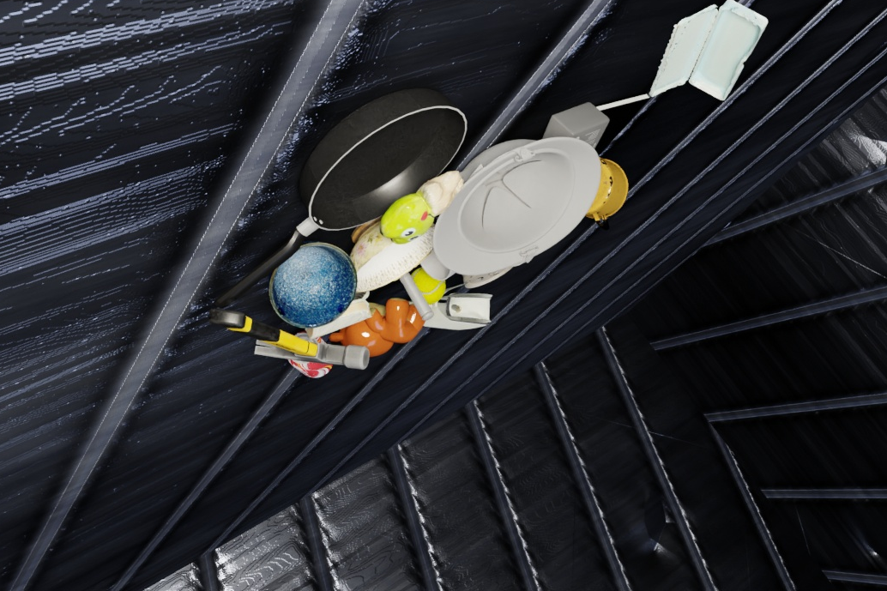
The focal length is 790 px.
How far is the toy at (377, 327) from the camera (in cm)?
133.7
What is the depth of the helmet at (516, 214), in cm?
109.1
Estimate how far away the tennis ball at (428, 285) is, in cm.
134.7
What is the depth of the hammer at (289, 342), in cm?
104.9
